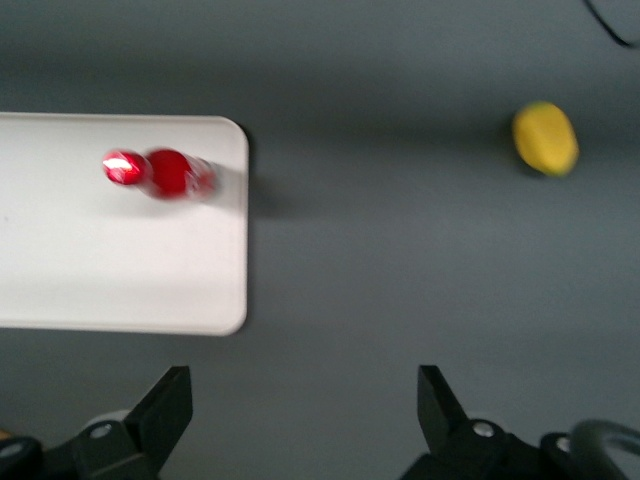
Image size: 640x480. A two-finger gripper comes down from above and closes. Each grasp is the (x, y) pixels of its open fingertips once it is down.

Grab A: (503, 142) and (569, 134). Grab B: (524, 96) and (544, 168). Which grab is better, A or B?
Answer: A

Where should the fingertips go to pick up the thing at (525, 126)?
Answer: [[498, 140], [571, 125]]

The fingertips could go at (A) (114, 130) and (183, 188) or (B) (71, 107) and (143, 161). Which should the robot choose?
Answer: A

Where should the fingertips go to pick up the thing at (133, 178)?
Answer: [[145, 203], [155, 144]]

